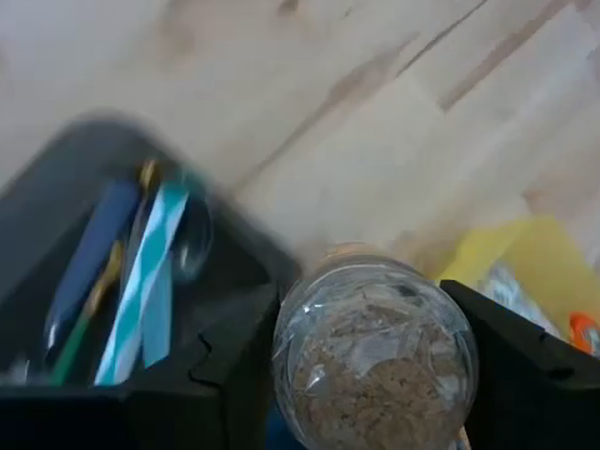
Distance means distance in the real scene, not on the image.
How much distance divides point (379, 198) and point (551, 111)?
16.8 centimetres

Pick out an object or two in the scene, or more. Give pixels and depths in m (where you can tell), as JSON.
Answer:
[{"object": "grey bin", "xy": [104, 275], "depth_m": 0.240}, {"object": "clear jar", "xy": [376, 348]}, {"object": "yellow bin", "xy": [528, 268], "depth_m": 0.252}]

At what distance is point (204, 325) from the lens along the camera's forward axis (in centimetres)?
26.6

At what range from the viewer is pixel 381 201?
0.290 meters

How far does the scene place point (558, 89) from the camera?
1.050 ft

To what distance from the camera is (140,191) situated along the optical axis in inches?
10.16

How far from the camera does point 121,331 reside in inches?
7.71

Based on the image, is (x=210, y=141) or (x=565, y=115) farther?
(x=565, y=115)

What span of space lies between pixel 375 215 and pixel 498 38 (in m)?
0.173

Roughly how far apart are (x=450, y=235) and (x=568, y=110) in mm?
150

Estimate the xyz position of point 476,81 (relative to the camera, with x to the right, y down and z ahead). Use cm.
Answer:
(13.6, -11.0, 30.5)

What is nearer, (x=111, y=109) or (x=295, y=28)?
(x=111, y=109)

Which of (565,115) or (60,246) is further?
(565,115)

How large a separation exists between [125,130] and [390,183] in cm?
18.0

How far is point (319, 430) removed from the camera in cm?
7.1

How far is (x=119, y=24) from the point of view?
0.256 metres

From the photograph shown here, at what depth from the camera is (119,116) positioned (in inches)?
10.09

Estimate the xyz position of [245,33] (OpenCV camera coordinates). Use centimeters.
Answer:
(-3.6, -12.7, 27.1)
